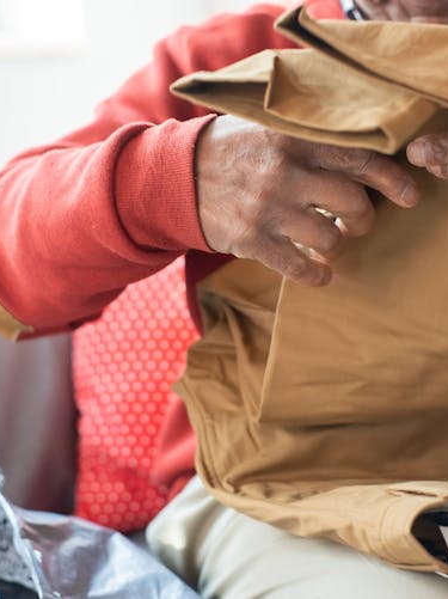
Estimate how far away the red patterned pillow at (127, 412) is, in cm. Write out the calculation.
Edges: (134, 283), (134, 530)
Actual size ≈ 28.4 cm
Apparent size = 530 − 283 = 247 px
Focal length ≈ 1010 px
Depth = focal length × actual size ÷ apparent size = 1010 × 28.4 ÷ 247 = 116.1 cm
